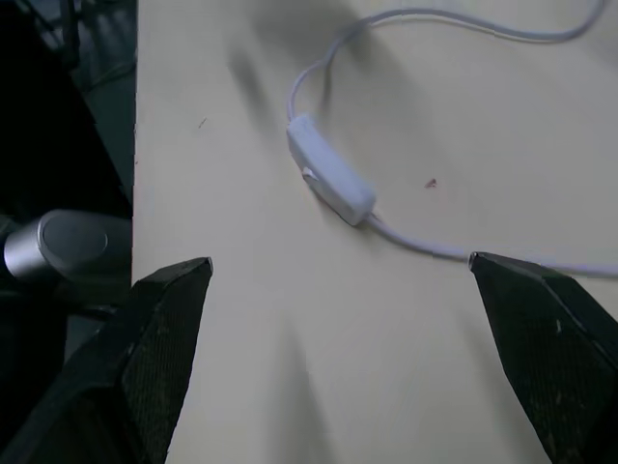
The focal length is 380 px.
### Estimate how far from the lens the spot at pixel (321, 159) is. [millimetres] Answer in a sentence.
The range from the camera to the spot at pixel (321, 159) is 196mm.

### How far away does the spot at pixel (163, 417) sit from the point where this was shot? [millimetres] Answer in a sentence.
Seen from the camera, the spot at pixel (163, 417) lies at a depth of 68mm.

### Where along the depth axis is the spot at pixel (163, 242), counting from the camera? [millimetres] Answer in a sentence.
The spot at pixel (163, 242) lies at roughly 208mm from the camera.

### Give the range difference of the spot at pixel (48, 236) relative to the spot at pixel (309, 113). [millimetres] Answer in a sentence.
From the camera, the spot at pixel (48, 236) is more distant than the spot at pixel (309, 113) by 114mm.

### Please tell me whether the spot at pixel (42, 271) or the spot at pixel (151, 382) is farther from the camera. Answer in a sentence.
Given the spot at pixel (42, 271) and the spot at pixel (151, 382), the farther one from the lens is the spot at pixel (42, 271).

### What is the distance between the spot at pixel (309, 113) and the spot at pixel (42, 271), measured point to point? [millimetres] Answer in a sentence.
The straight-line distance between the spot at pixel (309, 113) and the spot at pixel (42, 271) is 285mm.

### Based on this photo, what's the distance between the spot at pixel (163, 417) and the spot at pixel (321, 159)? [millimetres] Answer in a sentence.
The real-world distance between the spot at pixel (163, 417) and the spot at pixel (321, 159) is approximately 150mm.

